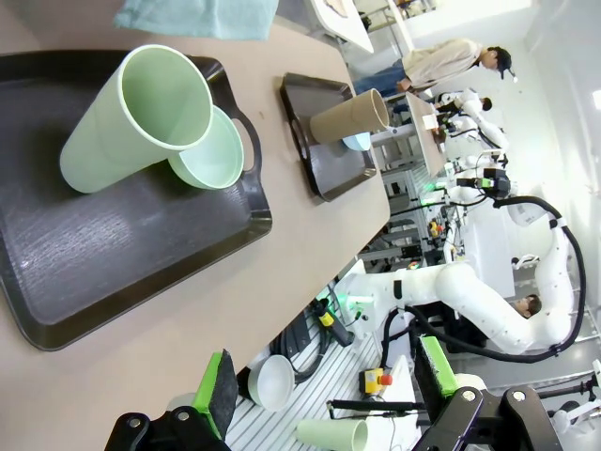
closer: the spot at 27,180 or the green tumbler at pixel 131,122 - the green tumbler at pixel 131,122
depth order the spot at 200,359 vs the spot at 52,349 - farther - the spot at 200,359
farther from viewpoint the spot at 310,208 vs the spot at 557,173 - the spot at 557,173
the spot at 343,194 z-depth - 760 mm
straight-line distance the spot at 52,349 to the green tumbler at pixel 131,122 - 207 mm
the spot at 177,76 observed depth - 251 mm
